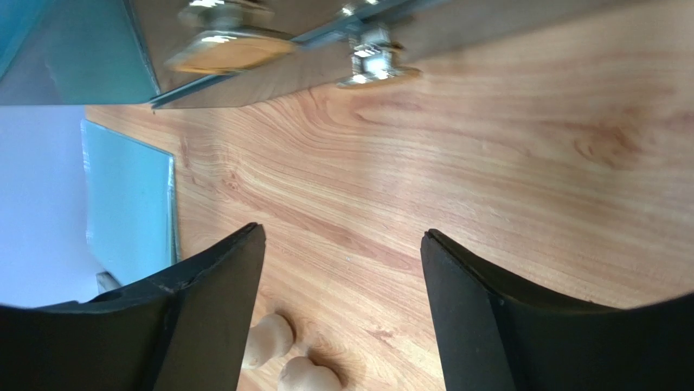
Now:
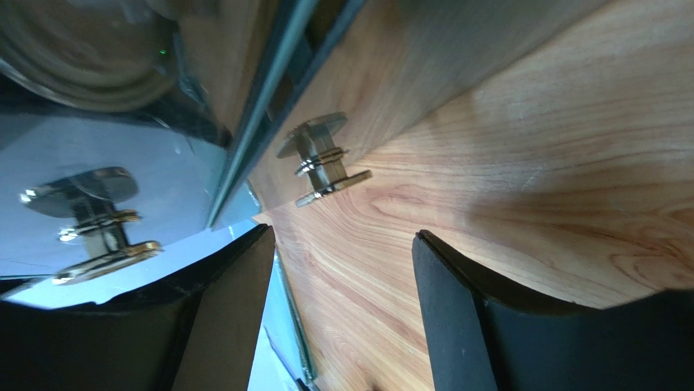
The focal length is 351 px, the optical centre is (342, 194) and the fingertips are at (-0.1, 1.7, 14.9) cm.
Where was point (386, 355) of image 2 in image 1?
[310, 270]
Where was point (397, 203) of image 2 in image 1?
[388, 110]
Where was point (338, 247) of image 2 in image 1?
[285, 162]
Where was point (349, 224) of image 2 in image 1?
[314, 134]
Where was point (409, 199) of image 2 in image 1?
[405, 105]
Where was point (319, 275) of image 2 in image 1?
[239, 198]
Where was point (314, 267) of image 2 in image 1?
[235, 190]
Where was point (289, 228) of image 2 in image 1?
[209, 147]
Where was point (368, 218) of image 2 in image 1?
[344, 126]
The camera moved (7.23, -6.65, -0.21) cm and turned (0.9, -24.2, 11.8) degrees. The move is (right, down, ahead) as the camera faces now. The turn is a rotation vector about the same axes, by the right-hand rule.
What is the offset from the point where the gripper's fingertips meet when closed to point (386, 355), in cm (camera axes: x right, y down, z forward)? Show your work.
Match in image 1: (310, 270)
Lens distortion: small
Without the rotation = (310, 270) rotated by (-0.9, 24.2, -11.8) degrees = (480, 270)
Shift in x = 480 - 386 = 94 px
Pixels from centre = 480 - 342 = 138 px
Depth = (focal length * move right - pixels from centre * move ahead) / shift = (351 * 7.23 - 138 * (-0.21)) / 94 = (2537.73 - (-28.98)) / 94 = 2566.71 / 94 = 27.3 cm
Right of the camera = (x - centre x) * depth / focal length = (386 - 342) * 27.3 / 351 = 3.4 cm
Down from the camera = (y - centre y) * depth / focal length = (355 - 194) * 27.3 / 351 = 12.5 cm
From the fingertips = (right, down, depth) - fingertips = (3.4, 12.5, 27.3) - (-0.1, 1.7, 14.9) = (3.5, 10.8, 12.4) cm
Between the fingers? no
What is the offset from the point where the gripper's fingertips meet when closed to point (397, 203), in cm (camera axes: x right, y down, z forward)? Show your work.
Match in image 1: (388, 110)
Lens distortion: small
Without the rotation = (388, 110) rotated by (-0.9, 24.2, -11.8) degrees = (534, 78)
Shift in x = 534 - 397 = 137 px
Pixels from centre = 534 - 342 = 192 px
Depth = (focal length * move right - pixels from centre * move ahead) / shift = (351 * 7.23 - 192 * (-0.21)) / 137 = (2537.73 - (-40.32)) / 137 = 2578.05 / 137 = 18.8 cm
Right of the camera = (x - centre x) * depth / focal length = (397 - 342) * 18.8 / 351 = 2.9 cm
Down from the camera = (y - centre y) * depth / focal length = (203 - 194) * 18.8 / 351 = 0.5 cm
From the fingertips = (right, down, depth) - fingertips = (2.9, 0.5, 18.8) - (-0.1, 1.7, 14.9) = (3.0, -1.2, 3.9) cm
Between the fingers? no
